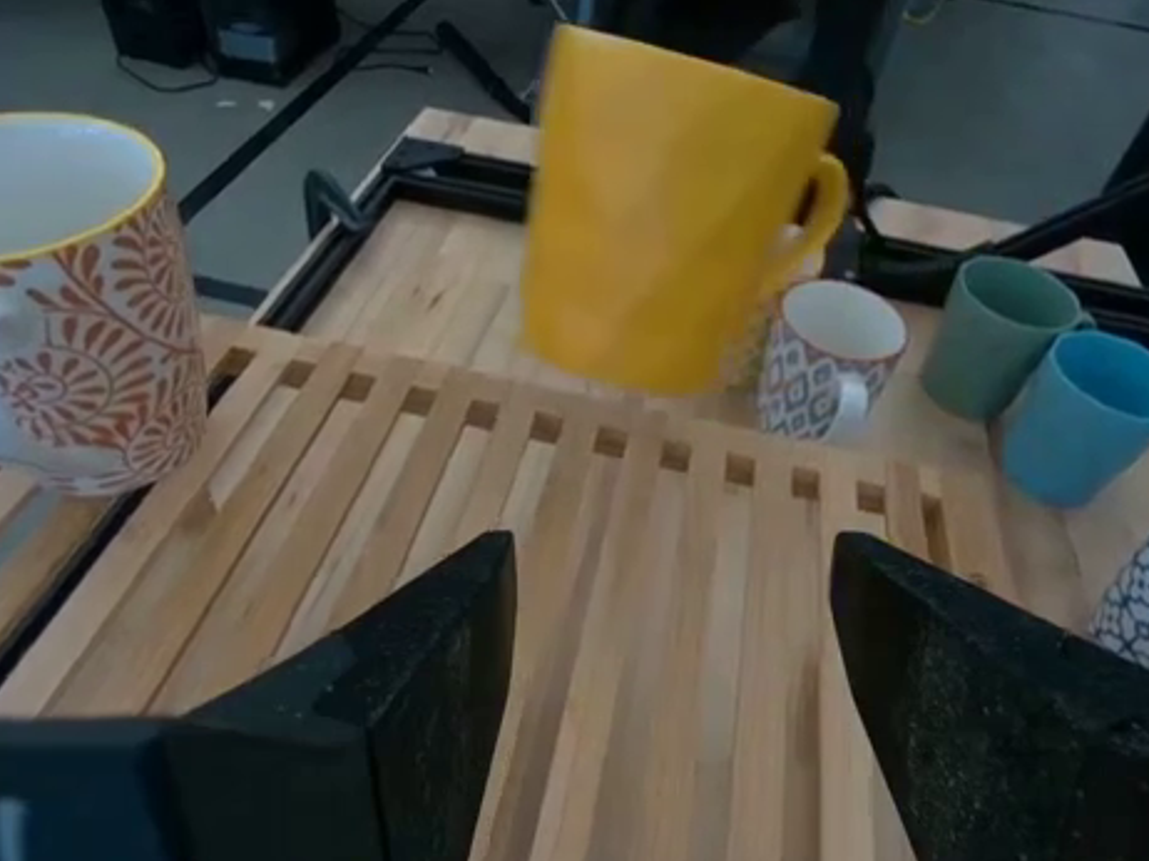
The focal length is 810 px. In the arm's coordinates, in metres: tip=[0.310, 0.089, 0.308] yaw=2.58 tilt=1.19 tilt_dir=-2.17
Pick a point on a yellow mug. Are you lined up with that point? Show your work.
Yellow mug: at (660, 205)
Where the gripper would land if lowered vertically: below the image
Error right in the image ≈ 0.003 m
Error up in the image ≈ 0.139 m
Image right, in the arm's axes = (cos(yaw), sin(yaw)) = (cos(2.58), sin(2.58)) = (-0.846, 0.533)
Image up, in the arm's axes = (-sin(yaw), cos(yaw)) = (-0.533, -0.846)
Move = error right × image right + error up × image up = 0.003 × (-0.846, 0.533) + 0.139 × (-0.533, -0.846) = (-0.077, -0.116) m
Goal = tip + move = (0.310, 0.089) + (-0.077, -0.116) = (0.233, -0.027) m
Length of the move = √((-0.077)² + (-0.116)²) = 0.139 m
Lined up (within 0.02 m)? 0.139 ≥ 0.02, so no
